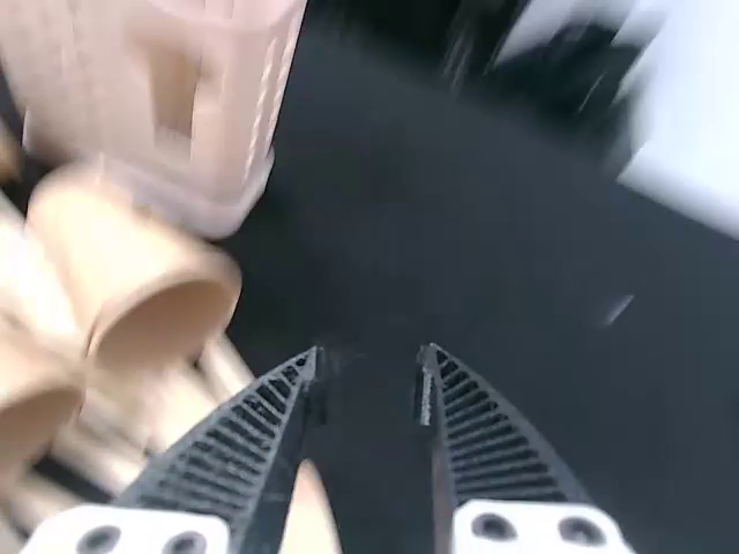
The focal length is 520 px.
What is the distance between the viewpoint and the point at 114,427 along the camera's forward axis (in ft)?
0.817

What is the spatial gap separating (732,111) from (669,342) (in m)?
0.871

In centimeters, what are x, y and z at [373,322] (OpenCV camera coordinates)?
(0.6, 3.3, 32.0)

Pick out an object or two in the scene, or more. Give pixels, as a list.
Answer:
- basket (173, 92)

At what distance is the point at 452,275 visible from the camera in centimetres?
35.6

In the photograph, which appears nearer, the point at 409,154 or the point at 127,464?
the point at 127,464

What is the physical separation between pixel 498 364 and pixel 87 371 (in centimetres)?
23.0

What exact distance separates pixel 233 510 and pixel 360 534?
206 millimetres

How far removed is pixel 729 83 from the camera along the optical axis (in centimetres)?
98.0

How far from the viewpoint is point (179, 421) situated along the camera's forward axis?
0.842ft

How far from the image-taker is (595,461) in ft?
1.031

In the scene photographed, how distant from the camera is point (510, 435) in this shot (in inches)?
3.72

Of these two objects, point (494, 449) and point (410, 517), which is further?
point (410, 517)

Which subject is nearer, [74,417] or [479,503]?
[479,503]

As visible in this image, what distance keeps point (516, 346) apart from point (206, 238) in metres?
0.209

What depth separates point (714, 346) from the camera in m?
0.386

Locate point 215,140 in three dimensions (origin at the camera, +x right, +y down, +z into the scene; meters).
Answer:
(-0.081, -0.070, 0.287)

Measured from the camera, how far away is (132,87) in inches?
10.66
